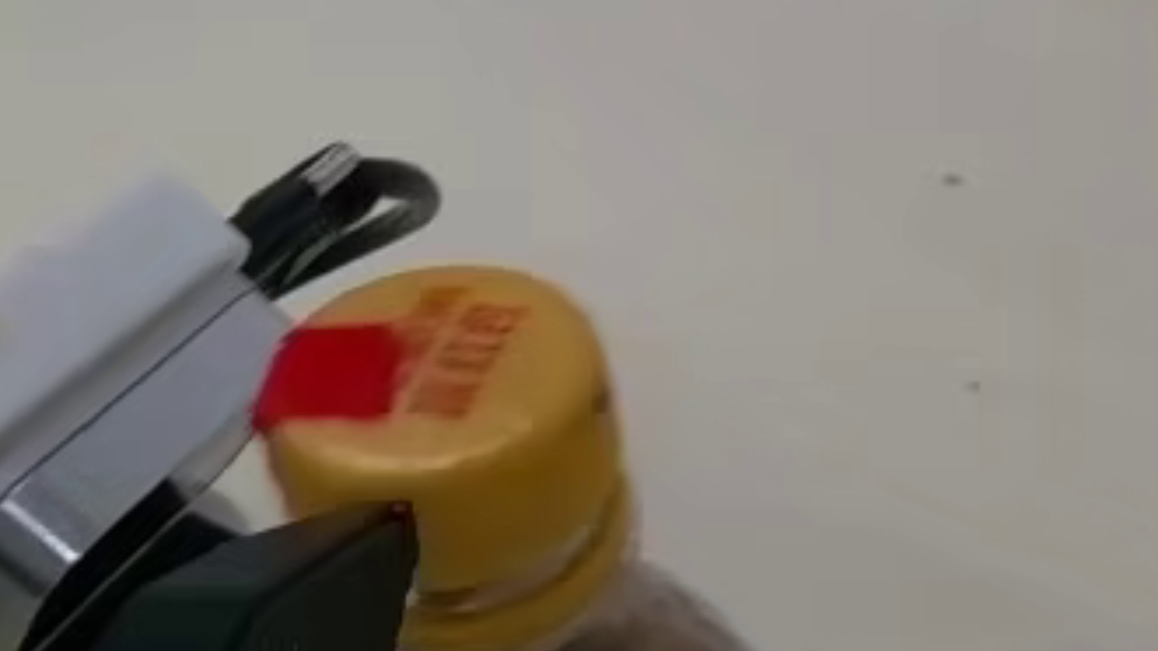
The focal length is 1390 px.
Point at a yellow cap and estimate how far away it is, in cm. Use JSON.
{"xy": [495, 439], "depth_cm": 11.1}
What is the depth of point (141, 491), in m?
0.15
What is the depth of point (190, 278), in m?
0.15
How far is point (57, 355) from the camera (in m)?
0.14
